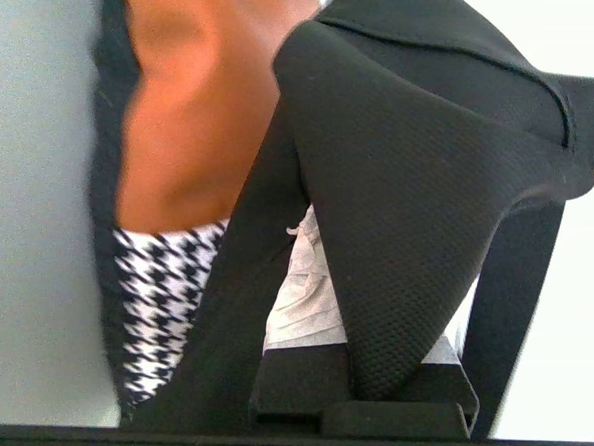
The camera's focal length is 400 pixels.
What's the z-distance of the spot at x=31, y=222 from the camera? Along the camera's viewing axis, the spot at x=31, y=222 is 9.4 inches out.
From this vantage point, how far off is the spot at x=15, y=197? From where the picture was taken, the spot at x=15, y=197 is about 8.9 inches away.
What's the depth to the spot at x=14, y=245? The camera sees the spot at x=14, y=245 at a depth of 9.1 inches.
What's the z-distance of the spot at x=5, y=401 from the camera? The estimated depth of the spot at x=5, y=401 from the camera is 9.8 inches.
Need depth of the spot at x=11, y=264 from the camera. The spot at x=11, y=264 is at a depth of 9.2 inches.
